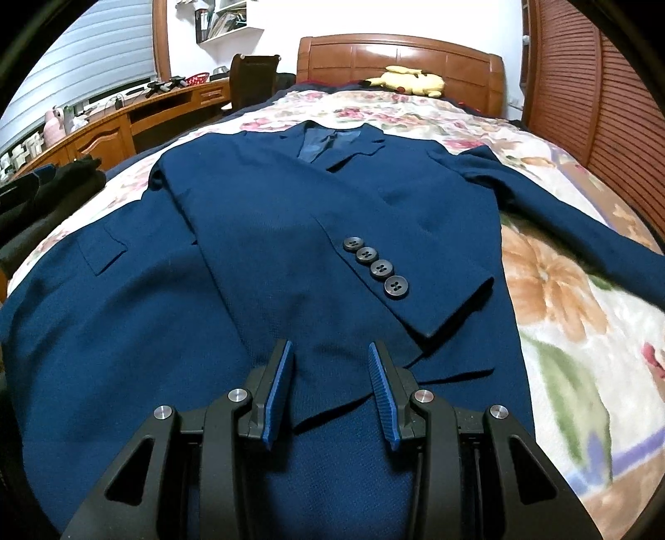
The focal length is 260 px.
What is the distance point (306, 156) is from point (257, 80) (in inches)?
48.72

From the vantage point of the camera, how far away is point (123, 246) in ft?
0.66

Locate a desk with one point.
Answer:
(125, 120)

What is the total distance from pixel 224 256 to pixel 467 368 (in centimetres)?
15.8

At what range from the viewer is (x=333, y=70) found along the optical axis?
1.27 metres

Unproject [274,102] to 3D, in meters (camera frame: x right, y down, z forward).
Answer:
(-0.302, -0.966, 1.117)

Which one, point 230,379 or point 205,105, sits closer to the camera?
point 230,379

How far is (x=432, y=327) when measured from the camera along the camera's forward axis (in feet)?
0.39

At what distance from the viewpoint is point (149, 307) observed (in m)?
0.14

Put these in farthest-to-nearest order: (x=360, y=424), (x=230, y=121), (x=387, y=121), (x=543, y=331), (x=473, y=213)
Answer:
(x=230, y=121)
(x=387, y=121)
(x=473, y=213)
(x=543, y=331)
(x=360, y=424)

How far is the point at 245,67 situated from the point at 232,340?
4.625ft

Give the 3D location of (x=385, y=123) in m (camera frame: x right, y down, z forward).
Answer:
(0.141, -0.415, 0.574)

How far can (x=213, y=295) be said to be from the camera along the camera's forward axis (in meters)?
0.15

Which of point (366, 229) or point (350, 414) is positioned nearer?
point (350, 414)

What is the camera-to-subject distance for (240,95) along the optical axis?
1015mm

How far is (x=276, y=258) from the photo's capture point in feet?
0.52

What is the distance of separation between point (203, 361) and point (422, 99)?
145.4cm

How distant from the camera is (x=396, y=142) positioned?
14.84 inches
